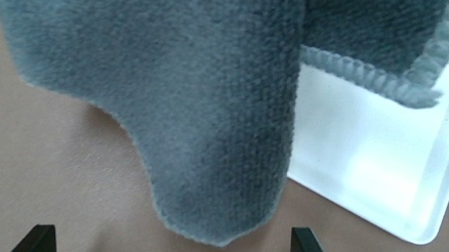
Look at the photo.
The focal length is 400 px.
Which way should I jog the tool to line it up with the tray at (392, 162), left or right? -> Right
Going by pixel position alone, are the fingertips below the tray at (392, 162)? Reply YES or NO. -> YES
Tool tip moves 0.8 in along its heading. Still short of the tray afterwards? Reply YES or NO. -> YES
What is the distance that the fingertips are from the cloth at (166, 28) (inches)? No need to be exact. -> 4 in
